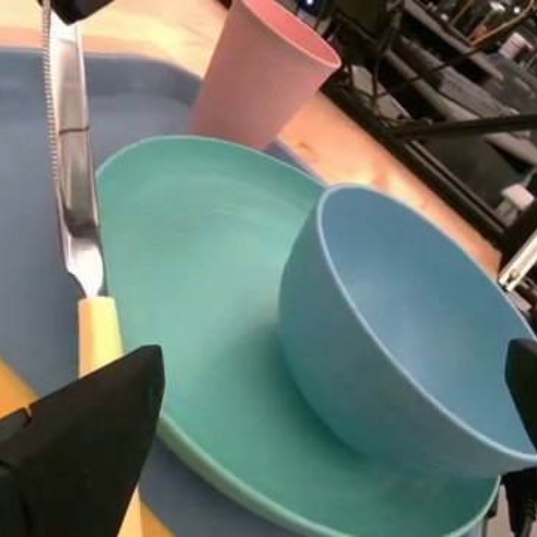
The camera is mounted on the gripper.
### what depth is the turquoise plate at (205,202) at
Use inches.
11.9 in

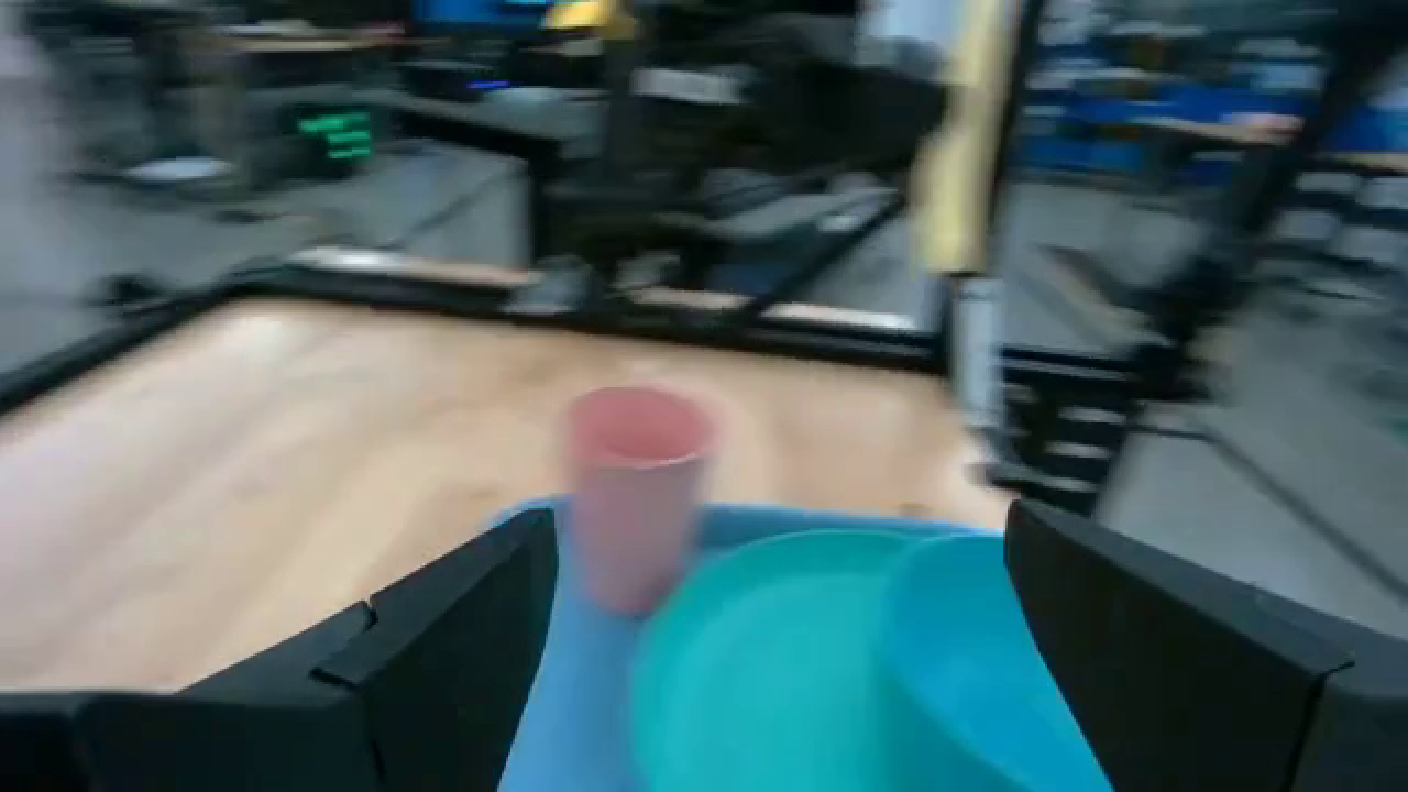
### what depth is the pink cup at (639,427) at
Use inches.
15.2 in

